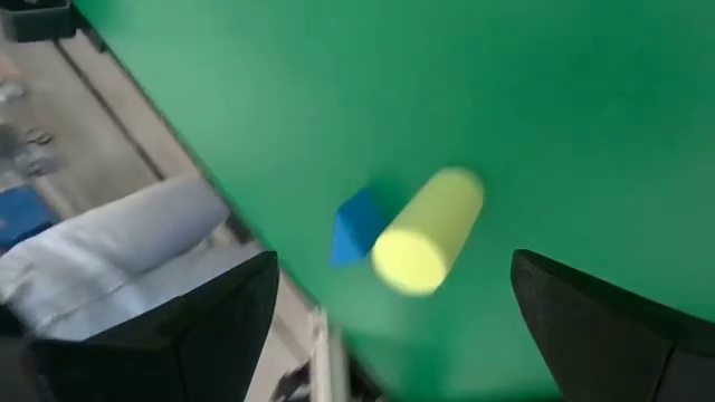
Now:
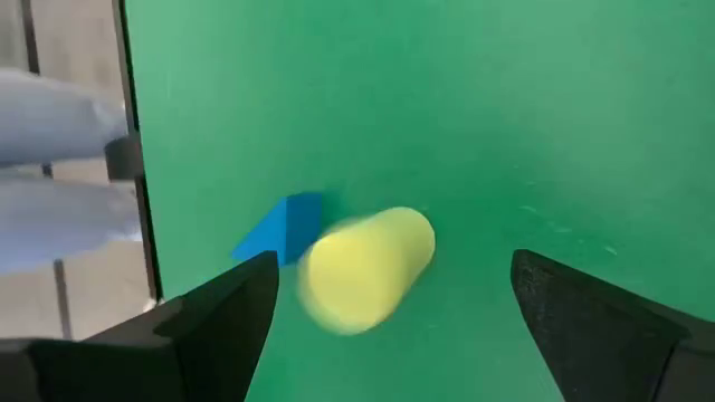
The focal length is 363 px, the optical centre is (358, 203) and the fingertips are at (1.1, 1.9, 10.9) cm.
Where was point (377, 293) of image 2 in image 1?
[436, 260]
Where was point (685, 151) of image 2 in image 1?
out of view
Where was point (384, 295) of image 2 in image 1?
[443, 259]
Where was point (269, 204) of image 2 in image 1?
[334, 211]
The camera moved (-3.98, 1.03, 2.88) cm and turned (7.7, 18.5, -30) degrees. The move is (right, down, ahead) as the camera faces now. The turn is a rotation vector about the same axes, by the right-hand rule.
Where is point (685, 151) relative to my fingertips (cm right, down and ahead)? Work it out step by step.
Same point in image 1: out of view, so can't triangulate
Depth by eye ≈ 11.7 cm
Right of the camera ≈ 10.7 cm
Down from the camera ≈ -1.7 cm
From the fingertips = (right, down, depth) − fingertips = (10.7, -1.7, 11.7) − (1.1, 1.9, 10.9) = (9.6, -3.6, 0.8) cm
If I closed now, would that point be between the fingertips? no
